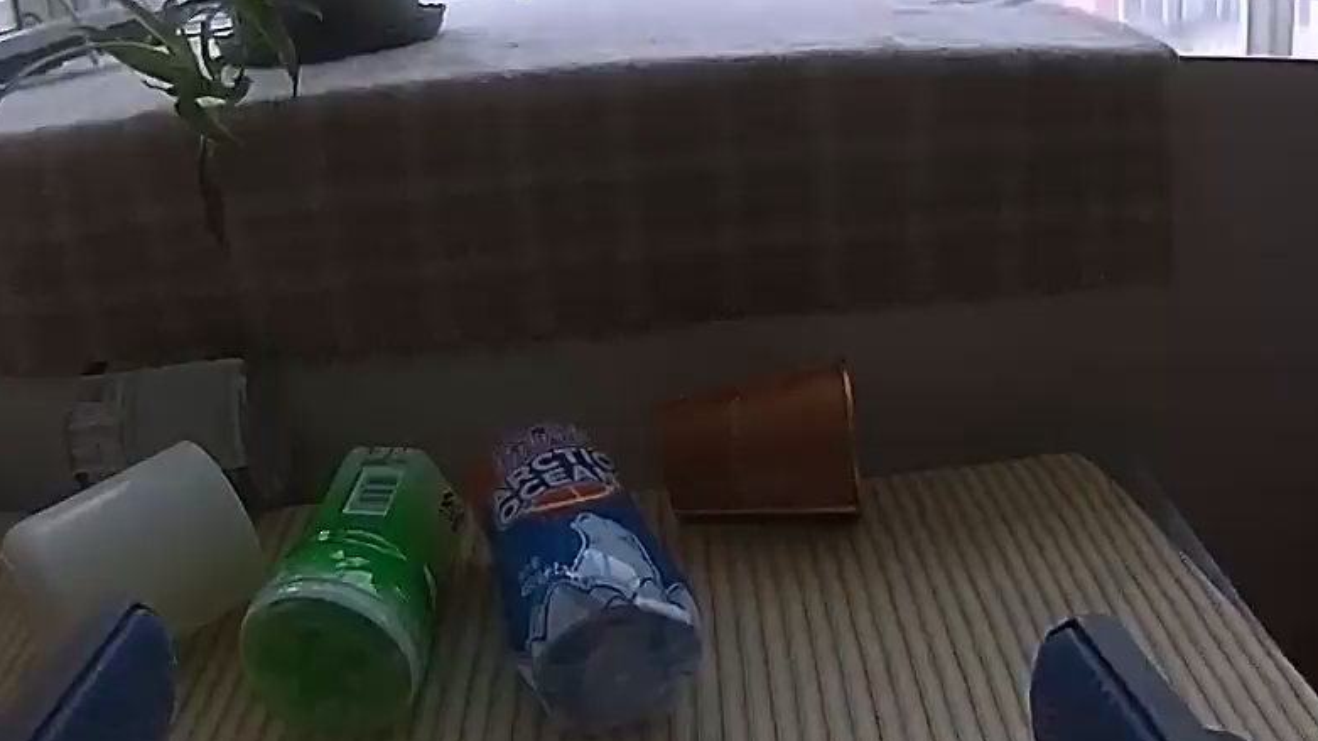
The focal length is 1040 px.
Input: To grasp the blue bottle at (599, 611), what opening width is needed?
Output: approx. 6.1 cm
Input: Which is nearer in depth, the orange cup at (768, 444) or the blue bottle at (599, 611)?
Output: the blue bottle
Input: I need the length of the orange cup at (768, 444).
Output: approx. 8.7 cm
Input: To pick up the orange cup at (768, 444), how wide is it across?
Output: approx. 6.0 cm
